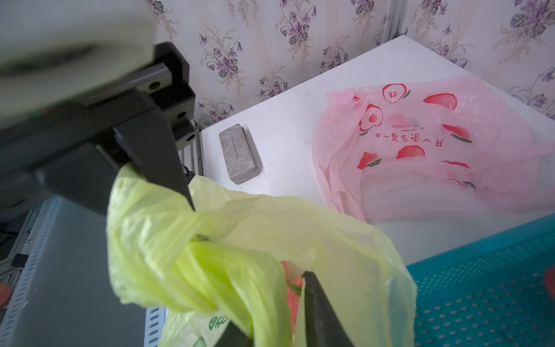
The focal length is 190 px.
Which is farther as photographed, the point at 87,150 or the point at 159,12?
the point at 159,12

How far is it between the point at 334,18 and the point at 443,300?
0.673m

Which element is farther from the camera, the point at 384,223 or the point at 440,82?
the point at 440,82

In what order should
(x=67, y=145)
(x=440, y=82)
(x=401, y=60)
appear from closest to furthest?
1. (x=67, y=145)
2. (x=440, y=82)
3. (x=401, y=60)

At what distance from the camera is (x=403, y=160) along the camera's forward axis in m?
0.397

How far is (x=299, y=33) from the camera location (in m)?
0.576

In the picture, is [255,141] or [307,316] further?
[255,141]

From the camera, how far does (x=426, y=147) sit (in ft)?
1.309

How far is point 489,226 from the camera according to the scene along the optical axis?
1.013 ft

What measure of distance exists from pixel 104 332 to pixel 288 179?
45.3 cm

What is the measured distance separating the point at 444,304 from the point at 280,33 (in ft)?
2.162

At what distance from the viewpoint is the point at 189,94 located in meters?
0.103

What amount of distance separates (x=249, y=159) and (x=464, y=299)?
0.429 metres

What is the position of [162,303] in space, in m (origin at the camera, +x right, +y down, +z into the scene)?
(-0.044, 0.046, 0.074)

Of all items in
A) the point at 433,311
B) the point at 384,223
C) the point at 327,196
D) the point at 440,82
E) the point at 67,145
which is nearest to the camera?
the point at 67,145

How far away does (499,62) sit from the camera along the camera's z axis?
0.435 m

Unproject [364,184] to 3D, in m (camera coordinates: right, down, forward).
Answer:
(0.173, 0.023, 0.393)

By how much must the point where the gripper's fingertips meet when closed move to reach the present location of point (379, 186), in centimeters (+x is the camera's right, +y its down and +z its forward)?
(19.6, -2.4, 28.9)

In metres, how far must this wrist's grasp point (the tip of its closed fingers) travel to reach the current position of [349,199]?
0.321

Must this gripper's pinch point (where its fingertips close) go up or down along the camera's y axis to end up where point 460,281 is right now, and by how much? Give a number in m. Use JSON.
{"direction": "down", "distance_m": 0.092}

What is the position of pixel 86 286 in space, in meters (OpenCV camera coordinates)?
(-0.428, 0.236, 0.431)

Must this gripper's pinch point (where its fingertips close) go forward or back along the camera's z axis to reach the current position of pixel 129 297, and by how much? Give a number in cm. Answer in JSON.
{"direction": "back", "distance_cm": 2.1}

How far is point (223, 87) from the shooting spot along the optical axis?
616 mm

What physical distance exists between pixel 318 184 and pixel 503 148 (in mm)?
346

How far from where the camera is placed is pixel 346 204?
0.381 meters

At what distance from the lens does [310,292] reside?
3.11 inches

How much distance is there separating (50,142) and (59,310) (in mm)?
602
